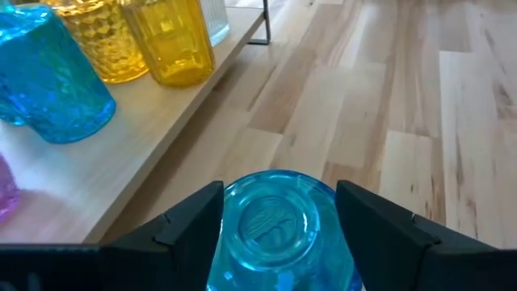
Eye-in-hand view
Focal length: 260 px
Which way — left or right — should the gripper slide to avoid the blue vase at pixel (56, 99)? Right
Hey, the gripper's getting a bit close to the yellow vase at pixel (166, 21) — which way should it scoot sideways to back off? Right
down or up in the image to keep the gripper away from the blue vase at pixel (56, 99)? Down
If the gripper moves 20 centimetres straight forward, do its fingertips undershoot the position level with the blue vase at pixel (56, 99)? Nope
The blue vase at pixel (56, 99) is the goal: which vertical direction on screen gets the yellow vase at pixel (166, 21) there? Down
